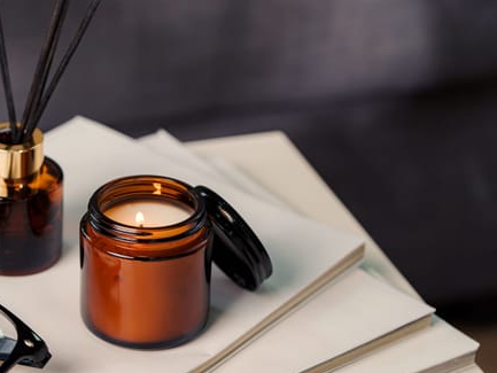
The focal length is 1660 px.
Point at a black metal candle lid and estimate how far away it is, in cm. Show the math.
Position in the image: (235, 243)
Edges: (203, 186), (258, 286)
Size in the image = √((258 - 203)² + (286 - 186)²) = 114 px
Actual size ≈ 6.3 cm
Depth = focal length · actual size / size in the image = 1660 · 6.3 / 114 = 91.7 cm
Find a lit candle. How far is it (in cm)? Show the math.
Position in the image: (148, 212)
Edges: (103, 212), (192, 212)
Size in the image = 192 - 103 = 89 px
Actual size ≈ 4.8 cm
Depth = focal length · actual size / size in the image = 1660 · 4.8 / 89 = 89.5 cm
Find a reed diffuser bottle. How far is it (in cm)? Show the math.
Position in the image: (12, 207)
Edges: (8, 125), (13, 274)
Size in the image = √((13 - 8)² + (274 - 125)²) = 149 px
Actual size ≈ 8.4 cm
Depth = focal length · actual size / size in the image = 1660 · 8.4 / 149 = 93.6 cm
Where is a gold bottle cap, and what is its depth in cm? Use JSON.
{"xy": [12, 155], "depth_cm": 91.0}
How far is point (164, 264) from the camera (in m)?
0.866
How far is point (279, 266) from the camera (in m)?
0.963
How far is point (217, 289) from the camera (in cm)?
94.2
